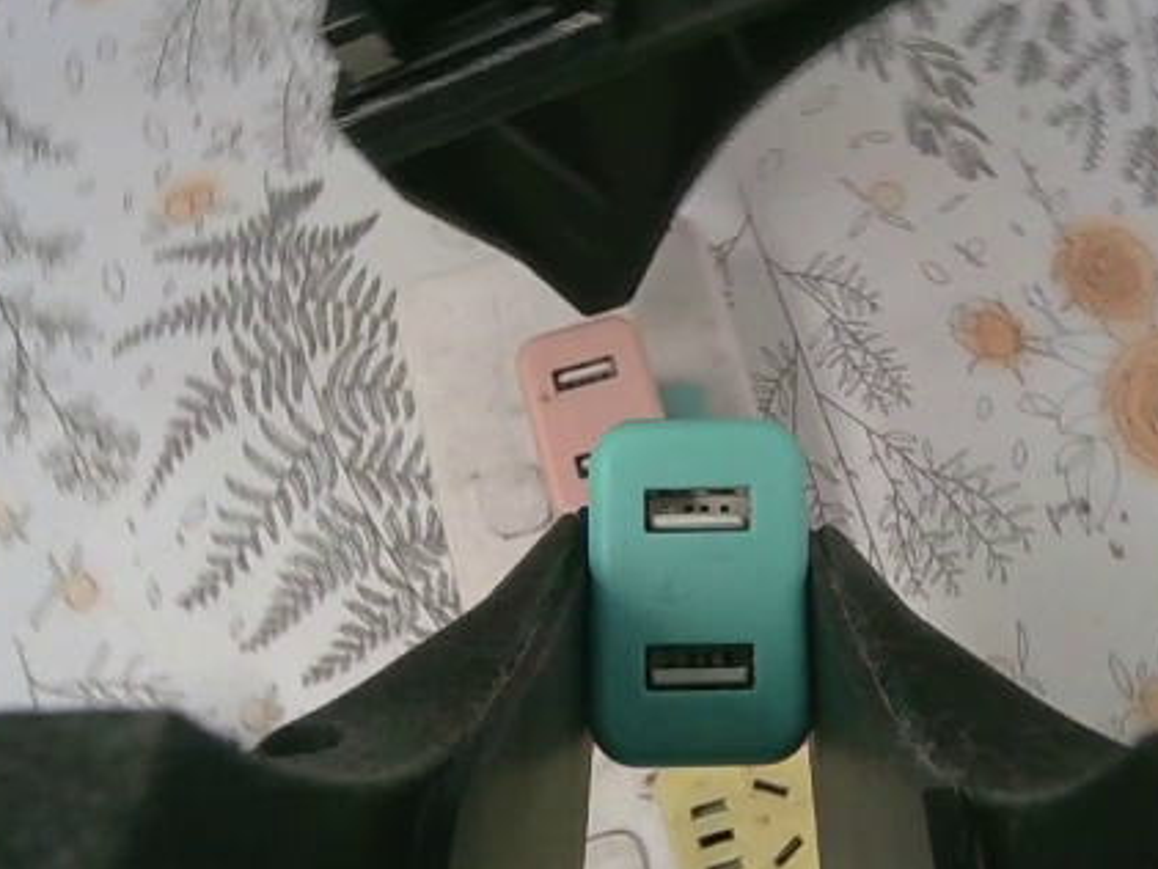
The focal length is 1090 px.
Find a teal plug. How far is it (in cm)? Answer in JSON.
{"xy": [694, 633], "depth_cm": 12.3}
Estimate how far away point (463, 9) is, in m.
0.165
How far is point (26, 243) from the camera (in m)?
0.296
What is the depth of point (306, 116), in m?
0.307
